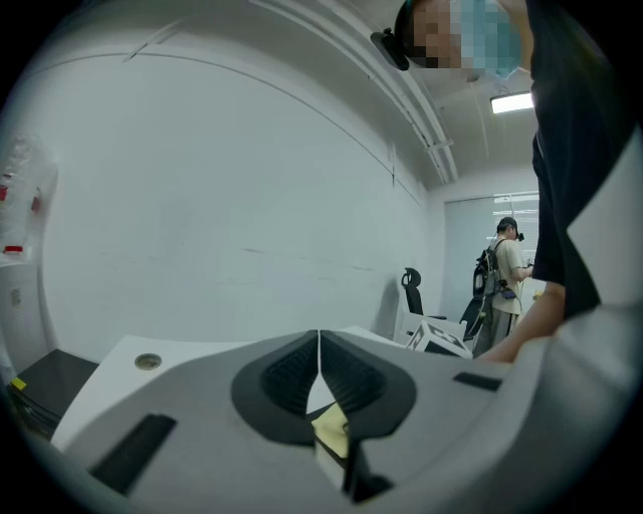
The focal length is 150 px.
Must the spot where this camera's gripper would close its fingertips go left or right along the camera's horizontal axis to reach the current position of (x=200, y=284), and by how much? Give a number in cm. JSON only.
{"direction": "left", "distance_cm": 52.0}

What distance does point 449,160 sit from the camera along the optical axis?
1567 millimetres

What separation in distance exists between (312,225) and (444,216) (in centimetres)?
249.9

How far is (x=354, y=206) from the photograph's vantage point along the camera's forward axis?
1.110m

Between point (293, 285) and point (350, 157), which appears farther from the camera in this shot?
point (350, 157)

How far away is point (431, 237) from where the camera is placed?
2244 millimetres

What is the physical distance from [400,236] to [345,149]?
109.1 cm

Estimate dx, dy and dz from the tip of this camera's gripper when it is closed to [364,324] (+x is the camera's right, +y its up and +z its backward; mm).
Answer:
(355, -530, -1093)

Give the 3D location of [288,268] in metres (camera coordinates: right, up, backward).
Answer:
(-0.174, -0.064, -0.794)

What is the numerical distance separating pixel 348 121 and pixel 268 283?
1508mm

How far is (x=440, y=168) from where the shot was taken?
1.800 m

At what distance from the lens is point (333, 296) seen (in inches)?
38.82

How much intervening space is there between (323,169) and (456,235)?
238.6 centimetres

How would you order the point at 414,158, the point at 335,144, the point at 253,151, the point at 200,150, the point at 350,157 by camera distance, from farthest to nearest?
the point at 414,158, the point at 350,157, the point at 335,144, the point at 253,151, the point at 200,150

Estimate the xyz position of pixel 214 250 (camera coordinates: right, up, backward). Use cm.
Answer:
(-46.2, 2.6, -57.6)

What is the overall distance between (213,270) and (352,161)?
1226 millimetres

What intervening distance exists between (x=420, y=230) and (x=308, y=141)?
2.023 metres

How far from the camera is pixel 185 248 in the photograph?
0.501m

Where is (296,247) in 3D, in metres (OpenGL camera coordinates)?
(-0.136, 0.050, -0.823)

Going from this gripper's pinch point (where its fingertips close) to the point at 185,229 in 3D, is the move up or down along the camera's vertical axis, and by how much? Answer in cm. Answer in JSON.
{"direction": "up", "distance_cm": 16.6}

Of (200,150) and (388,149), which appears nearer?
(200,150)

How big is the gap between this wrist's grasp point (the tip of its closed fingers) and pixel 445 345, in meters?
0.141

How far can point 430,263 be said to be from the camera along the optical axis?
7.254ft

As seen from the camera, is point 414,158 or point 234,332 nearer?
point 234,332

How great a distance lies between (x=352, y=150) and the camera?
1113mm

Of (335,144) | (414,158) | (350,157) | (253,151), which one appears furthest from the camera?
(414,158)

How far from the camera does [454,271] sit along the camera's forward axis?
75.68 inches
